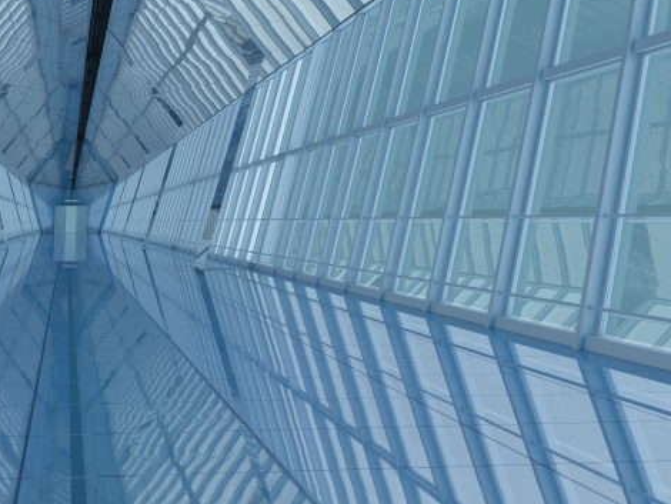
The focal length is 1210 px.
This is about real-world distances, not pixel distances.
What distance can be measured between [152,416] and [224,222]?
63.9 ft

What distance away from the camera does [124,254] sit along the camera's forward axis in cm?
3666

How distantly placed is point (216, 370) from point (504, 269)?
4.19 m

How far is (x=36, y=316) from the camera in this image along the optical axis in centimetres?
1308

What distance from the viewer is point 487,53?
14.0 m

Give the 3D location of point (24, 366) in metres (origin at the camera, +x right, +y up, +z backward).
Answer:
(-2.07, -0.74, -8.66)

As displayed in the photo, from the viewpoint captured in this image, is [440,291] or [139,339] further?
[440,291]

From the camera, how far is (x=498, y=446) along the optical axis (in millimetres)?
5823

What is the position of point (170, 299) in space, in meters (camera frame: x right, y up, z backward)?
(-2.03, -0.56, -15.94)

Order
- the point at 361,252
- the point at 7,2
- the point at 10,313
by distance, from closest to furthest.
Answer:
the point at 10,313 → the point at 7,2 → the point at 361,252

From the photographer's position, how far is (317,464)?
5357 mm

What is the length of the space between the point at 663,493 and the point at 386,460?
3.57 feet

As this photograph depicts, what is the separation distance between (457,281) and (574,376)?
20522mm

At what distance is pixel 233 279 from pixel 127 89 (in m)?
7.67

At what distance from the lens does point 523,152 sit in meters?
11.9

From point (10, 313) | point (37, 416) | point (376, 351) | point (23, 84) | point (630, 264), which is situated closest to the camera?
point (37, 416)

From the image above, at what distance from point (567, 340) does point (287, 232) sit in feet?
45.0

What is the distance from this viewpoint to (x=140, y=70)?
23992mm

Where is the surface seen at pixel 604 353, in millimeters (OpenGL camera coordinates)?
(1884, -630, -9585)

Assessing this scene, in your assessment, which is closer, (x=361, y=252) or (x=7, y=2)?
(x=7, y=2)

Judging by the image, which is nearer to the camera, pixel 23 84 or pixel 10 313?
pixel 10 313

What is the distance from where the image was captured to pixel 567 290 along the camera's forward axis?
1208 inches

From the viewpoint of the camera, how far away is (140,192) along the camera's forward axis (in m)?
63.4
